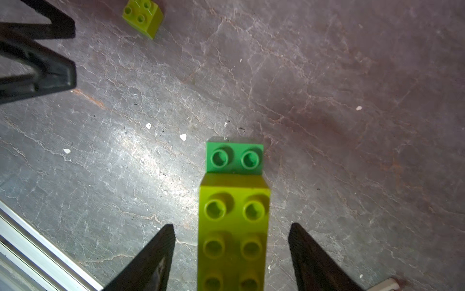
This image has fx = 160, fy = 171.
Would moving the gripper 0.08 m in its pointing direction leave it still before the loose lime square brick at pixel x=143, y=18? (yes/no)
Yes.
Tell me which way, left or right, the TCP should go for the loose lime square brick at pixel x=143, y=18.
Left.
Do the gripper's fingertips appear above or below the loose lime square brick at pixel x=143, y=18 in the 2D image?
Below.
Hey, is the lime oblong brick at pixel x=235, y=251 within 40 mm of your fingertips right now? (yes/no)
Yes.
